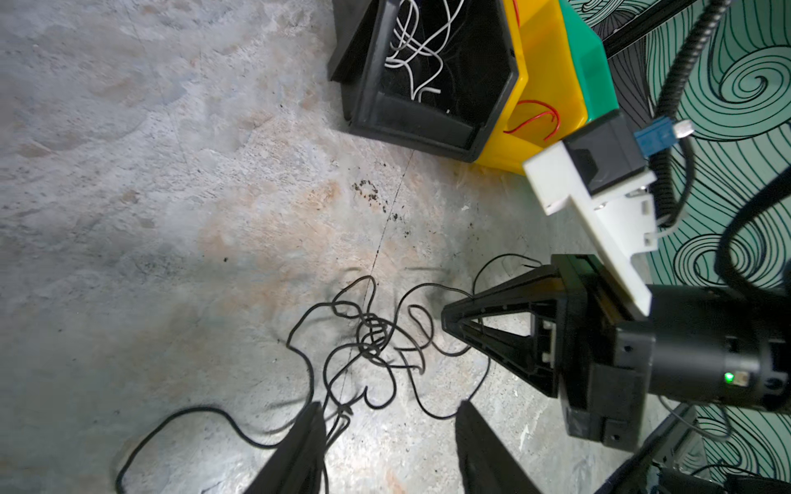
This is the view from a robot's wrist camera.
To grab the yellow bin at x=548, y=83, should the gripper move toward the left or right side of the image?
1: right 2: left
1
If you counted objects on each side of the photo's vertical midline, which side's count, left or right, would include the yellow bin at x=548, y=83?
1: left 2: right
2
